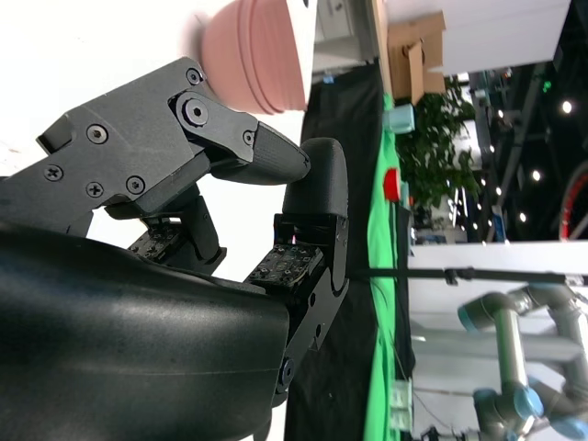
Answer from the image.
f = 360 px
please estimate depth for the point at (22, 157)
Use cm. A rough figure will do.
The camera sees the point at (22, 157) at a depth of 20 cm.

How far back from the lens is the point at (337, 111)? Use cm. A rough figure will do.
The estimated depth of the point at (337, 111) from the camera is 113 cm.

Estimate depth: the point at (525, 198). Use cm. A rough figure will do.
The point at (525, 198) is at a depth of 418 cm.

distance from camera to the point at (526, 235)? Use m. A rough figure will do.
From where the picture was taken, the point at (526, 235) is about 4.16 m away.

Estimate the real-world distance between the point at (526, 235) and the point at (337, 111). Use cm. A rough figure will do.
The actual distance between the point at (526, 235) and the point at (337, 111) is close to 399 cm.

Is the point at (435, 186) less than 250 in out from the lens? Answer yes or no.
yes

